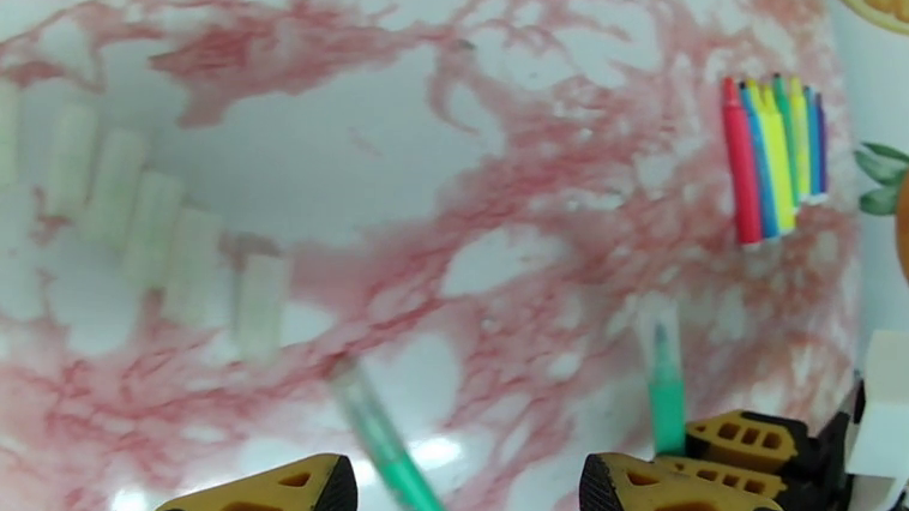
Query: Is the green pen near (365,413) at a smaller or larger distance from the camera than the red pen near (734,114)? Say closer or farther.
Result: closer
Query: Compared with the green pen near (365,413), is the red pen near (734,114) further right or left in the photo?
Result: right
Query: In image coordinates, must the red pen near (734,114) move up or down to reach the green pen near (365,413)?
Result: down
